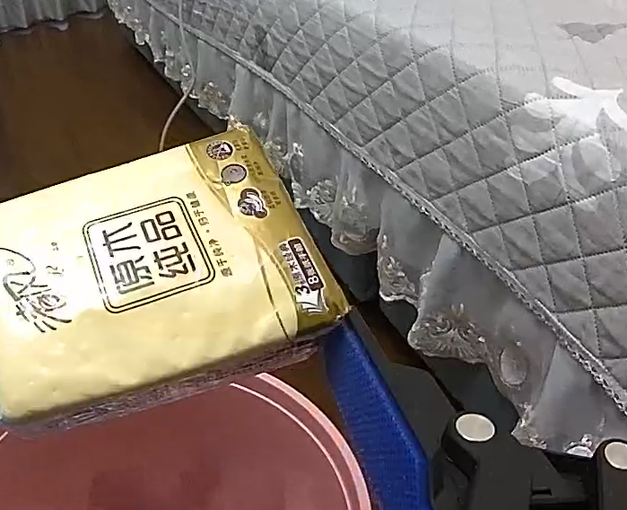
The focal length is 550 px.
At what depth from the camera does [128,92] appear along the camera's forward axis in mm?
1291

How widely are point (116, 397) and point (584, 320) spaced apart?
0.346 meters

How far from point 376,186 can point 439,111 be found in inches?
5.16

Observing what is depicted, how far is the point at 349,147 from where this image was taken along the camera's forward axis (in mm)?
560

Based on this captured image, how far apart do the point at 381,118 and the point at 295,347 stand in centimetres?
42.1

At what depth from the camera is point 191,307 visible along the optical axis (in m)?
0.104

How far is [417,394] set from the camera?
0.094m

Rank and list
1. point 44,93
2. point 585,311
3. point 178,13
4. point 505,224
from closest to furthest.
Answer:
point 585,311 < point 505,224 < point 178,13 < point 44,93

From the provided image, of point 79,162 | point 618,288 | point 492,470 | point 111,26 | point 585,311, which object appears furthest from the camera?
point 111,26

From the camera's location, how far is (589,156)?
0.323 meters

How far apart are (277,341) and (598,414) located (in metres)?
0.355

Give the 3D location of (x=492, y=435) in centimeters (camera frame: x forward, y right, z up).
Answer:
(8.4, 3.1, -3.0)

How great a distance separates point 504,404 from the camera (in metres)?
0.496

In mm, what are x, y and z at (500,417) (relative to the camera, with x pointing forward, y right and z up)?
(511, 191, -161)

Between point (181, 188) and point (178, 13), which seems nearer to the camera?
point (181, 188)

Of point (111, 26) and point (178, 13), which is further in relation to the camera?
point (111, 26)

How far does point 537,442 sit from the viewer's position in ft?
1.310

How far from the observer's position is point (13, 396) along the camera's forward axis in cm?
9.0

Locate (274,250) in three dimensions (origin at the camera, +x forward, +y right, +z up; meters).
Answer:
(0.113, -0.008, 0.001)

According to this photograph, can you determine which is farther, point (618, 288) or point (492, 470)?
point (618, 288)

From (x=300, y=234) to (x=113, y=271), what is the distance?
0.129ft

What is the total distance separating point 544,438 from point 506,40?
0.313 metres

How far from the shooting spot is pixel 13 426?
0.091 meters
